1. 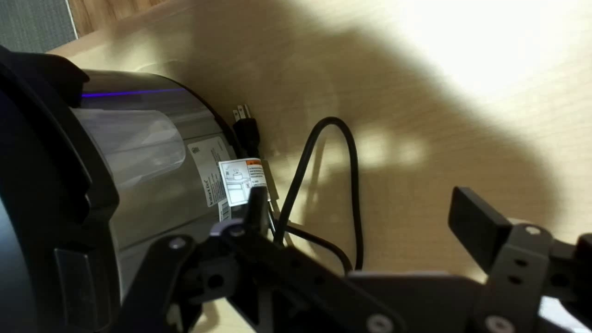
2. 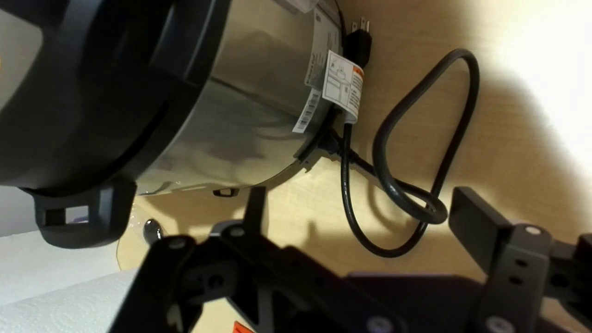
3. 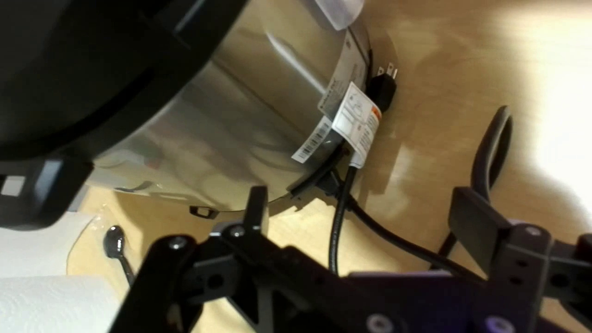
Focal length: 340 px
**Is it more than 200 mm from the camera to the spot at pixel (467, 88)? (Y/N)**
Y

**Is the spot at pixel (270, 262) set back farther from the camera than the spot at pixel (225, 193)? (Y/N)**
N

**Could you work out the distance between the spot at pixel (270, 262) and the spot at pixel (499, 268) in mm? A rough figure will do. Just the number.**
61

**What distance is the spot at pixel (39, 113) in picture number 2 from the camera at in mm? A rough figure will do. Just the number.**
148

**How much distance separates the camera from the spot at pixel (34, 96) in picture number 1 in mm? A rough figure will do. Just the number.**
196

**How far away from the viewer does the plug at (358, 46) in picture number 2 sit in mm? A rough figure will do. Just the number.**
333

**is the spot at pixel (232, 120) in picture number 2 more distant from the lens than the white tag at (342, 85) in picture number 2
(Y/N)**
N

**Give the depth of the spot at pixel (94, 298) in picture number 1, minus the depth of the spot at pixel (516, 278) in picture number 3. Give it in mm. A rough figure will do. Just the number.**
90

